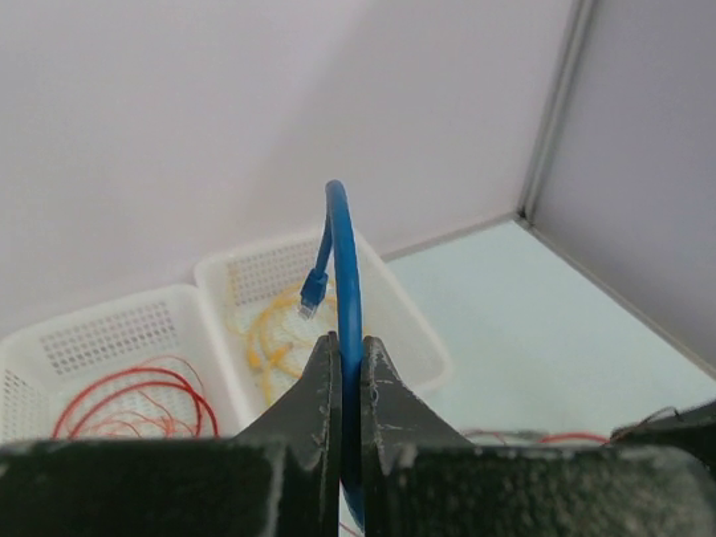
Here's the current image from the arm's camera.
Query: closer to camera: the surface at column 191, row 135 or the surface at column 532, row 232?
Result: surface at column 191, row 135
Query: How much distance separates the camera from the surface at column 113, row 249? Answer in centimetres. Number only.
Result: 70.4
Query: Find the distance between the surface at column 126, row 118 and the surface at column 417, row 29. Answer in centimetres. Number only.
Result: 40.7
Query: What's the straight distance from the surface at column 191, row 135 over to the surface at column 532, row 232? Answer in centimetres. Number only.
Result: 68.8
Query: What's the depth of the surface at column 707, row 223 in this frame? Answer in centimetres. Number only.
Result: 78.0
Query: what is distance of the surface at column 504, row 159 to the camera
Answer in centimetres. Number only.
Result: 99.2
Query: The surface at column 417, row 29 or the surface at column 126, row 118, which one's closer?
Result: surface at column 126, row 118
